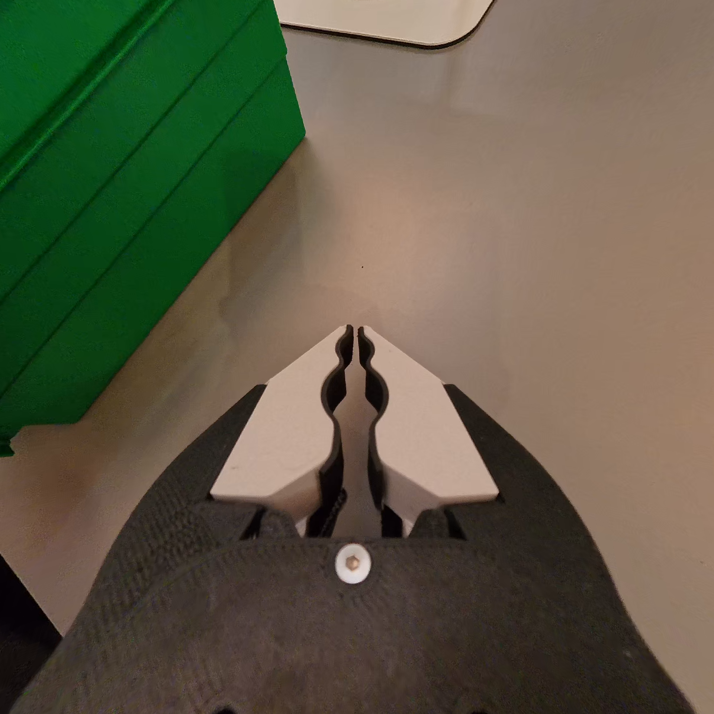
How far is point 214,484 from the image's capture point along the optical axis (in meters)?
0.065

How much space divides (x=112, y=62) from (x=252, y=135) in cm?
8.1

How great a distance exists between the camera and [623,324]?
15.2cm

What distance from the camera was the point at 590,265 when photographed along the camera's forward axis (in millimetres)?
163

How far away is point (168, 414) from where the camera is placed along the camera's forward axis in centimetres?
19.1

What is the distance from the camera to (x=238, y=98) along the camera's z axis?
0.173m

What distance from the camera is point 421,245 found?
188mm

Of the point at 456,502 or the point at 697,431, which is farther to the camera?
the point at 697,431

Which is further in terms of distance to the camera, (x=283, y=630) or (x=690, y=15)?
(x=690, y=15)

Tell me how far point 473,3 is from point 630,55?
12.1 centimetres

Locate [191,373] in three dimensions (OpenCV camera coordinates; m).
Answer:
(-0.108, 0.011, 0.196)

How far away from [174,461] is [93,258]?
0.486 ft

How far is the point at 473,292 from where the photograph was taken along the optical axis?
0.567 ft

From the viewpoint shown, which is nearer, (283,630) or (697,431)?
(283,630)

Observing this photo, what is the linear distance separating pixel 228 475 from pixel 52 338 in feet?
0.547

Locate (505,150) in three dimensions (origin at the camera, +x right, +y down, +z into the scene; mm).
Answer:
(96, -133, 193)

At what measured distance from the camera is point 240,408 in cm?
8.5

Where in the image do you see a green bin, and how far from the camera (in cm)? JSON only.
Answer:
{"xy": [127, 201], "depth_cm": 15.4}
